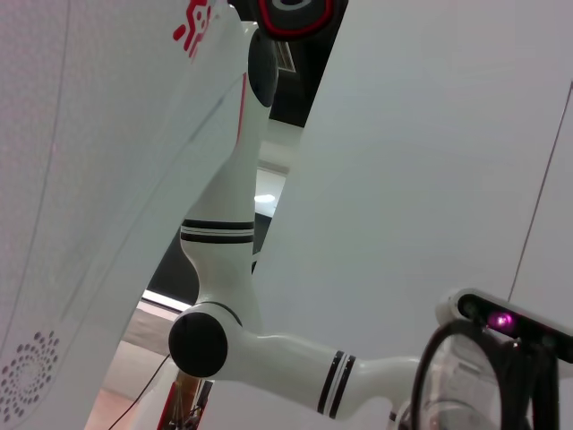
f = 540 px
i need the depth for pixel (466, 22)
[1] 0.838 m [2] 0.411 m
[1]
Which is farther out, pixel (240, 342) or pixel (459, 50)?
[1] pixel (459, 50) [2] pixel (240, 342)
[1]
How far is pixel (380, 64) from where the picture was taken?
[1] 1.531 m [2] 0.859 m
[2]
